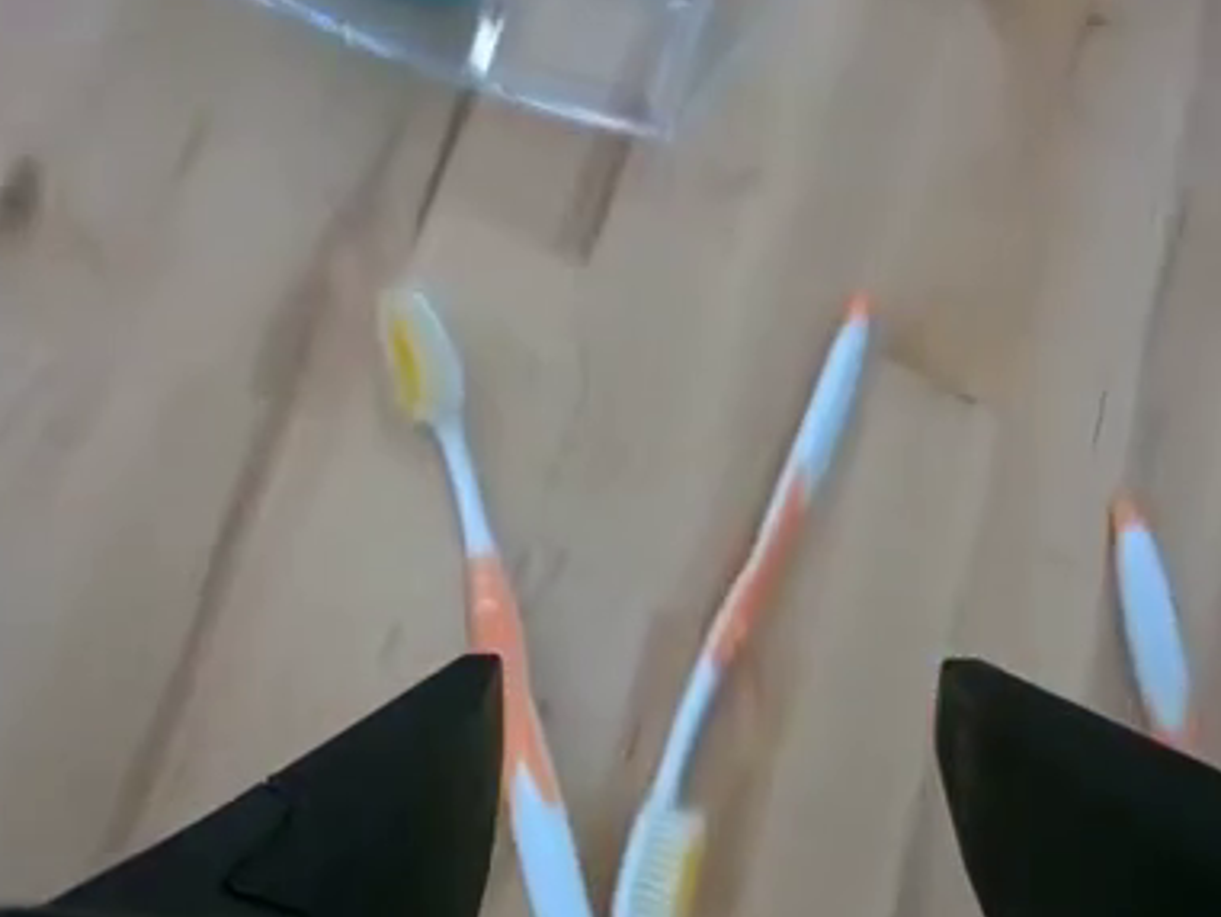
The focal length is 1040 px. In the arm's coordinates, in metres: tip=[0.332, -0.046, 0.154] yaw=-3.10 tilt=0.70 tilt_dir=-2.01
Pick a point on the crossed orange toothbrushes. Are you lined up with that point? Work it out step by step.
Crossed orange toothbrushes: pixel (761, 565)
Spot straight below the gripper: (444, 750)
Offset right in the picture ≈ 0.080 m
Offset up in the picture ≈ 0.048 m
Picture right, in the arm's axes = (cos(yaw), sin(yaw)) = (cos(-3.10), sin(-3.10)) = (-0.999, -0.042)
Picture up, in the arm's axes = (-sin(yaw), cos(yaw)) = (0.042, -0.999)
Move = offset right × picture right + offset up × picture up = 0.080 × (-0.999, -0.042) + 0.048 × (0.042, -0.999) = (-0.078, -0.051) m
Goal = tip + move = (0.332, -0.046) + (-0.078, -0.051) = (0.254, -0.097) m
Length of the move = √((-0.078)² + (-0.051)²) = 0.093 m
Lined up (within 0.02 m)? 0.093 ≥ 0.02, so no
